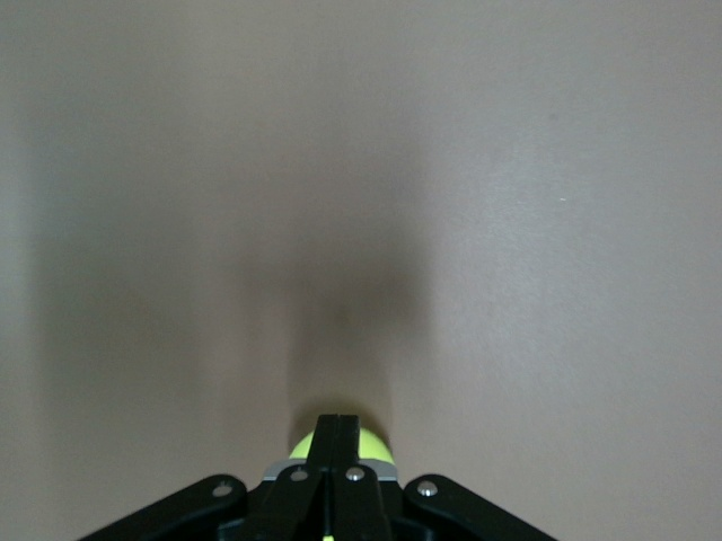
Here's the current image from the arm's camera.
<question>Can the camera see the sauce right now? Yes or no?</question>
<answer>No.</answer>
